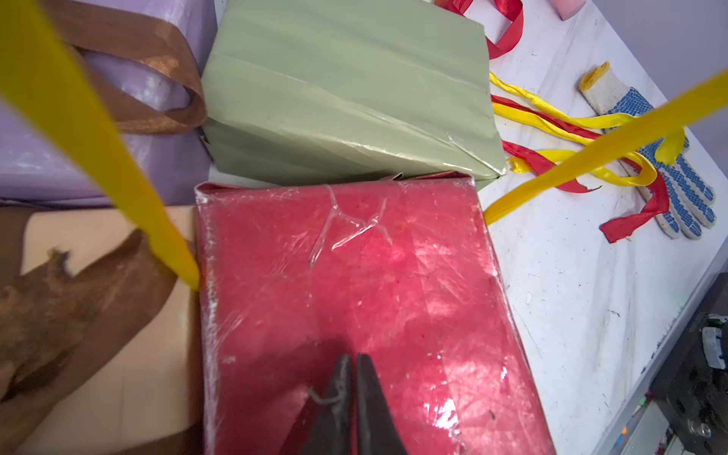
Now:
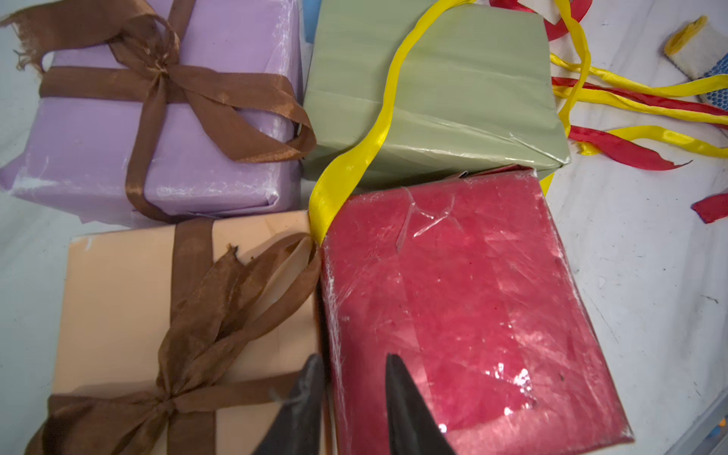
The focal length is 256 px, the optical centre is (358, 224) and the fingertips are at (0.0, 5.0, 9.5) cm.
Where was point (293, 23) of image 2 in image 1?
out of view
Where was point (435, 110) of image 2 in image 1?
[370, 100]
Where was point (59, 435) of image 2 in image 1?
out of view
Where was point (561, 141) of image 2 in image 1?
[498, 152]
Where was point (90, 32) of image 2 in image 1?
out of view
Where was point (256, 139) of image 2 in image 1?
[107, 98]
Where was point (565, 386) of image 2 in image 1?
[496, 426]
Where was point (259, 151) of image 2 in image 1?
[114, 116]
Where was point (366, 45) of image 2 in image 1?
[295, 15]
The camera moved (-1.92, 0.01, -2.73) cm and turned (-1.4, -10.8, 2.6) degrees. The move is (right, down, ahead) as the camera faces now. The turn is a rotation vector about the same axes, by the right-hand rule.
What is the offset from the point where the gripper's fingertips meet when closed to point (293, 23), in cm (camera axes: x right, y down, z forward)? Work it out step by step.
In image 1: out of view, so can't triangulate
Depth ≈ 16.4 cm
Right of the camera ≈ -4.2 cm
Down from the camera ≈ -12.1 cm
From the fingertips = (right, down, depth) - fingertips = (-4.2, -12.1, 16.4) - (0.0, 5.0, 9.5) = (-4.2, -17.1, 6.9) cm
Is that point where the fingertips would close? no
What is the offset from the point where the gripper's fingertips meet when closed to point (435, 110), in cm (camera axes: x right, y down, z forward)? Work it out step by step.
In image 1: (370, 100)
Lens distortion: small
With the camera's turn undone = (370, 100) rotated by (1.4, 10.8, -2.6) degrees = (414, 87)
Shift in y = 87 - 110 = -23 px
Pixels from centre = 87 - 224 = -137 px
Depth = (focal length × move down - pixels from centre × move ahead) / shift = (256 × 0.01 - (-137) × (-2.73)) / (-23) = (2.56 - 374.01) / (-23) = -371.45 / (-23) = 16.1 cm
Right of the camera ≈ 4.9 cm
Down from the camera ≈ -6.7 cm
From the fingertips = (right, down, depth) - fingertips = (4.9, -6.7, 16.1) - (0.0, 5.0, 9.5) = (4.9, -11.7, 6.6) cm
Is that point where the fingertips would close? no
